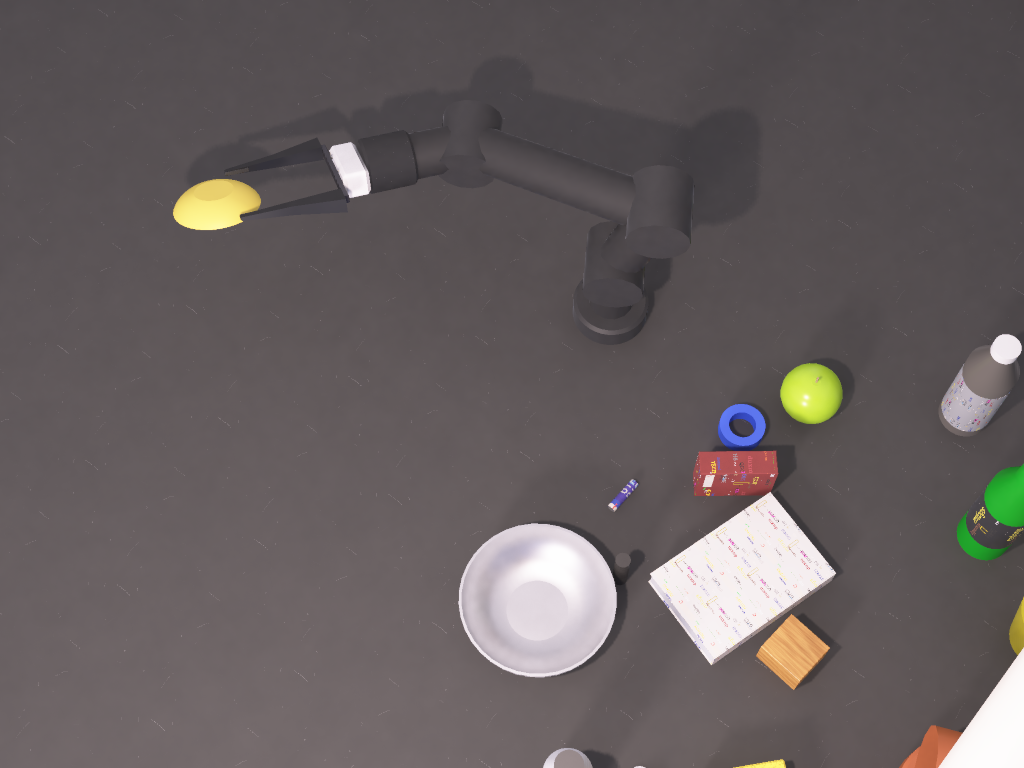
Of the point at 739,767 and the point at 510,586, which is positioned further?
the point at 510,586

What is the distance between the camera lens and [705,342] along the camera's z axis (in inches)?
72.03

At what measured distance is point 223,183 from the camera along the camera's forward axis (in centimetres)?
168.5

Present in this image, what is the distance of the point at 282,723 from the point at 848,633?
25.03 inches

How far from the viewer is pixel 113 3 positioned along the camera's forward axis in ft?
6.74

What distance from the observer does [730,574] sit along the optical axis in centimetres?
167.5

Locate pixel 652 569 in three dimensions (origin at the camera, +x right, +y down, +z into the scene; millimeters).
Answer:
(160, 212, 1709)

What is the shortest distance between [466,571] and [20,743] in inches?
20.47

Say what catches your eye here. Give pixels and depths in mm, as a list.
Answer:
- battery (623,495): 1736 mm

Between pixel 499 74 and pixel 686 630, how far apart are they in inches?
31.11

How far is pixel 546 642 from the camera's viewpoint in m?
1.67

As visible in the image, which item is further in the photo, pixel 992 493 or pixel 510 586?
pixel 510 586

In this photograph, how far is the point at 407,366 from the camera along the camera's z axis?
71.62 inches

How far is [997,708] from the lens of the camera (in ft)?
3.90

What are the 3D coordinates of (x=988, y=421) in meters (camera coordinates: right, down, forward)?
(0.557, 0.044, 1.750)

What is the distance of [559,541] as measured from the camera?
169.3 cm

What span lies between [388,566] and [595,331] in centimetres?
37.5

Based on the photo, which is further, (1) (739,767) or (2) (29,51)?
(2) (29,51)
